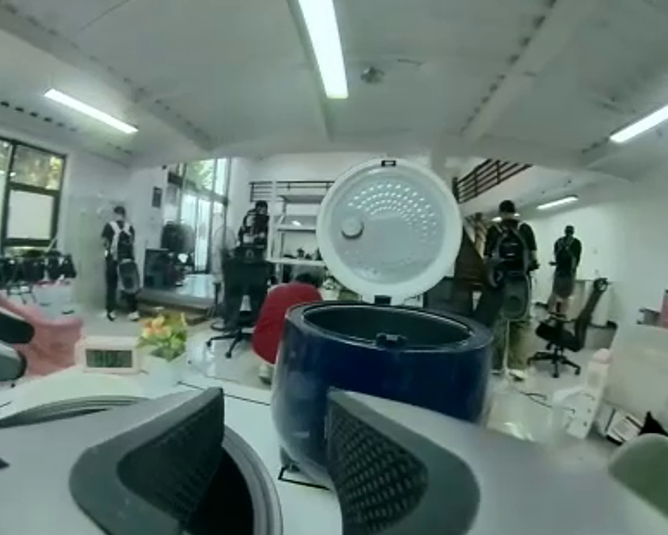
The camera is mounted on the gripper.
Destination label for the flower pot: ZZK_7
Question: What's the depth to the spot at <223, 145>?
Answer: 3.58 m or so.

Question: Of the spot at <401, 147> and the cooker at <389, 366>, which has the smaller depth?
Answer: The cooker at <389, 366> is closer to the camera.

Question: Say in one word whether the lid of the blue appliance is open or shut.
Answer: Open

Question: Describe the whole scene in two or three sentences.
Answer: A gripper reaches over a white table that holds a dark blue rice cooker, a small digital clock and a potted plant with colourful flowers. Behind the table is a bright, white-walled workspace with office chairs, shelves and several people in dark clothes standing around. Long ceiling lights and large windows light the room.

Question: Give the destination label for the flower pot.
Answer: ZZK_7

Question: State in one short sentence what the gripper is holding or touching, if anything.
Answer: The gripper's jaws are apart and there is nothing held between them.

